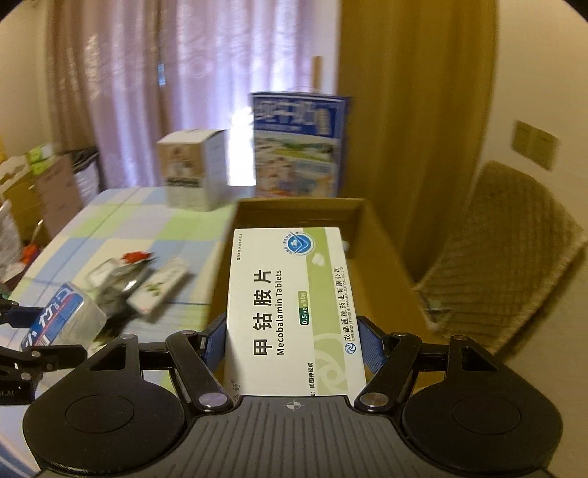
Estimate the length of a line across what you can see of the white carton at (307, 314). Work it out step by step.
Real span ≈ 6.0 cm
Endpoints: (227, 313), (355, 315)
Span in the image = √((355 − 227)² + (315 − 313)²) = 128 px
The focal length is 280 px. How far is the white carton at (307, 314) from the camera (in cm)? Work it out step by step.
Distance from the camera = focal length × real span / span in the image = 280 × 6.0 / 128 = 13.1 cm
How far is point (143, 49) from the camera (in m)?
1.052
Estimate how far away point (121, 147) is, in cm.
139.4
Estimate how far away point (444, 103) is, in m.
0.621
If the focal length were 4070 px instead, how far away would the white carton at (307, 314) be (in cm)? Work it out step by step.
Distance from the camera = focal length × real span / span in the image = 4070 × 6.0 / 128 = 190.8 cm
